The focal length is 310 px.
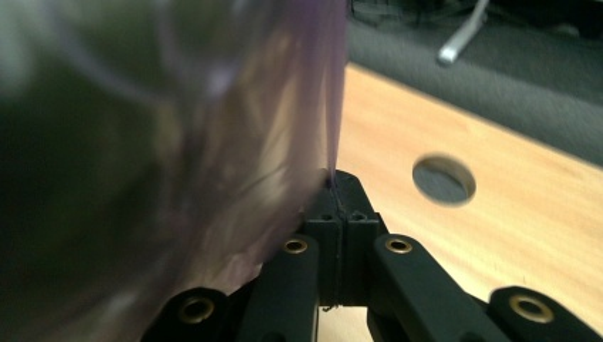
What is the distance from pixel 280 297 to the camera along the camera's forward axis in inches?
2.15

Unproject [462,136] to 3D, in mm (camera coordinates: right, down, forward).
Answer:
(145, -31, 276)

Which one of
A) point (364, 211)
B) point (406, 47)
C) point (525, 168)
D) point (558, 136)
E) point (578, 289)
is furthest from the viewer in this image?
point (406, 47)

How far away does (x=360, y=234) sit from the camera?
7.9cm

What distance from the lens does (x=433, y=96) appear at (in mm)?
1277

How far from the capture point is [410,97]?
30.5cm

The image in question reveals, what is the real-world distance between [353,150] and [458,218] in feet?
0.32

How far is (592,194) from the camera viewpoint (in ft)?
0.79

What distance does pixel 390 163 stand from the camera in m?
0.26

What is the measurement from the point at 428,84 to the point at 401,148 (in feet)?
3.92

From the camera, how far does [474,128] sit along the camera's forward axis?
28.1 centimetres

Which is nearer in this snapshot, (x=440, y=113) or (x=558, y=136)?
(x=440, y=113)

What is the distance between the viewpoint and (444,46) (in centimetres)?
146.5

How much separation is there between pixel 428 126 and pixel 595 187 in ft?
0.44

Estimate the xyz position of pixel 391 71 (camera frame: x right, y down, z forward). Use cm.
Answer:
(40.4, -43.8, 136.9)

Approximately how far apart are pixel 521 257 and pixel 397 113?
0.500 feet

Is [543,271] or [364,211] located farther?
[543,271]
